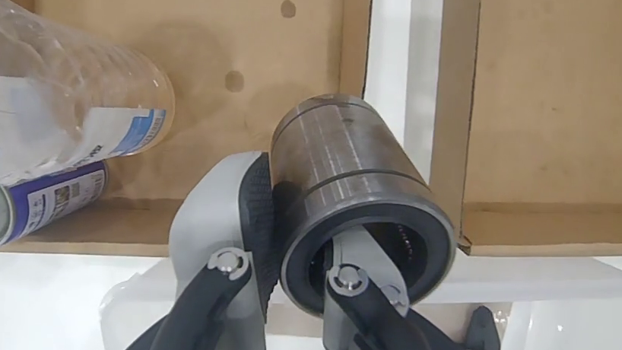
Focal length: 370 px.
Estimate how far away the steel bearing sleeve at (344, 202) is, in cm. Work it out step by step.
Actual span ≈ 5.2 cm
Edges: (274, 213), (429, 189)
Span in the image = √((429 - 274)² + (213 - 189)²) = 157 px
Distance = focal length × actual span / span in the image = 370 × 5.2 / 157 = 12.3 cm
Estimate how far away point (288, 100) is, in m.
0.24
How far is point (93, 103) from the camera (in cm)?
13.9
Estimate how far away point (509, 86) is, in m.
0.24
